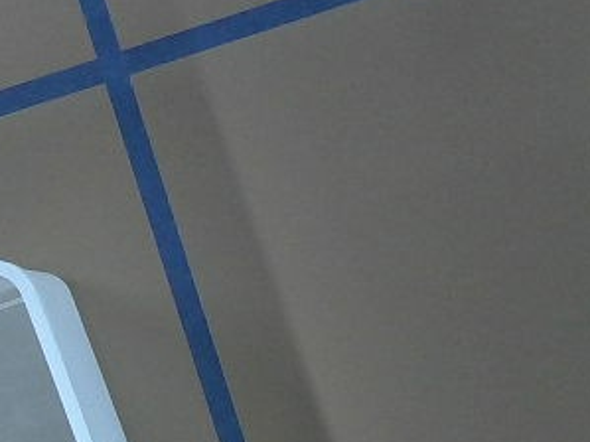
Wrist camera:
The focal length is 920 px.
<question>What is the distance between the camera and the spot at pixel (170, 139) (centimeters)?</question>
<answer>Around 36.2 centimeters.</answer>
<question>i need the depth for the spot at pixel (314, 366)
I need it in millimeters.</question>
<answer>Roughly 367 millimeters.</answer>
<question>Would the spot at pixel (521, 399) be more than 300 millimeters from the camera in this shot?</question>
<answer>yes</answer>
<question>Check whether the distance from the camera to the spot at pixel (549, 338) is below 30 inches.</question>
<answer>yes</answer>
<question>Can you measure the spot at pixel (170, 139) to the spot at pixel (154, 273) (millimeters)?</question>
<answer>54 millimeters or so.</answer>
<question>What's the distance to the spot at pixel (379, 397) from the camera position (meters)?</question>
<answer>I'd estimate 0.370 meters.</answer>
